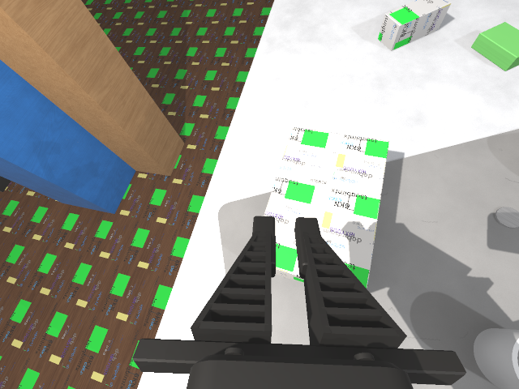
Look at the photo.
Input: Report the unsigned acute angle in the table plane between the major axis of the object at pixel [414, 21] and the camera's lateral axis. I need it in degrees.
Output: 23°
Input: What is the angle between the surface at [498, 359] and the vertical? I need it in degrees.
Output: 1°
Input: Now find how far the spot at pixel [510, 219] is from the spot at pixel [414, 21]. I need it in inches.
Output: 11 in
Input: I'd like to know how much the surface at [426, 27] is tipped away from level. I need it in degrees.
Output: 90°
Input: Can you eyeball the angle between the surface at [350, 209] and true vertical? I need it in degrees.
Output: 90°
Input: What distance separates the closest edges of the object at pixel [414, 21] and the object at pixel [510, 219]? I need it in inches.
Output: 10 in
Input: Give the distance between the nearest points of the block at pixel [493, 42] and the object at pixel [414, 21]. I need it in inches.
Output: 2 in
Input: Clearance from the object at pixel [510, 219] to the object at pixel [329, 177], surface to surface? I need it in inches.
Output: 4 in
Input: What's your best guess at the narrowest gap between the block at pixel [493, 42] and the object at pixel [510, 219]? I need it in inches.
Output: 7 in
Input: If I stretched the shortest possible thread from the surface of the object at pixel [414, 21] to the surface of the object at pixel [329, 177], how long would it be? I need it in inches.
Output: 8 in
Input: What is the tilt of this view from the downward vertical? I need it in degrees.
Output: 26°
